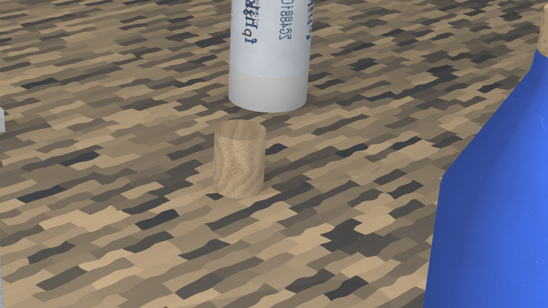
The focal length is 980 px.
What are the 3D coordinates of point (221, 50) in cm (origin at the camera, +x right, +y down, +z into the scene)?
(-6.6, -13.1, 124.0)

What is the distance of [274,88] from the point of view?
1.054 meters

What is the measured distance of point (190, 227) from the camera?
2.728ft

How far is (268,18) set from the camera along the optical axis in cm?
102.0

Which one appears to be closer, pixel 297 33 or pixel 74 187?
pixel 74 187

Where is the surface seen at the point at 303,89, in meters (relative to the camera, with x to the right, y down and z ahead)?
(0.032, -0.071, 1.078)

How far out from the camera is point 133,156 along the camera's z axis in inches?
37.41

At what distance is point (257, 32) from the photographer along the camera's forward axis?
1029 millimetres

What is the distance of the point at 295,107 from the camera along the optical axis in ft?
3.530

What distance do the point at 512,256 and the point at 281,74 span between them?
696 mm

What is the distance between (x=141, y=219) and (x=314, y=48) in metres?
0.496

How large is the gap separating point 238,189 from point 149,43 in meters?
0.427

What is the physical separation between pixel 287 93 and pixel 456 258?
2.240ft

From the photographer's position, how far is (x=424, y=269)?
0.789 meters

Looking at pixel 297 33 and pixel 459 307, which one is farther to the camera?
pixel 297 33

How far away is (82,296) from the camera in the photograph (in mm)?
729

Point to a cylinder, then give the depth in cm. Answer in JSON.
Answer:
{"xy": [239, 158], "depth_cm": 86.6}

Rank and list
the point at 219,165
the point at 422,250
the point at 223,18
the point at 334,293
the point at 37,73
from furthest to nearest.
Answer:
the point at 223,18 → the point at 37,73 → the point at 219,165 → the point at 422,250 → the point at 334,293
